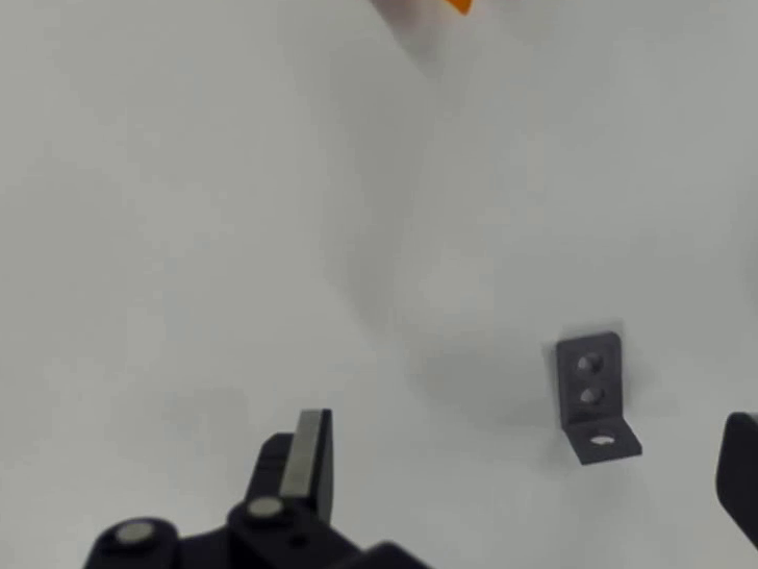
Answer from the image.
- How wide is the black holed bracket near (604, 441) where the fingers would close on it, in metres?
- 0.016 m
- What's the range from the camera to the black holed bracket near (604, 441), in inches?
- 7.2 in
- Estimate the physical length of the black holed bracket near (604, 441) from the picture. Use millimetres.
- 31 mm
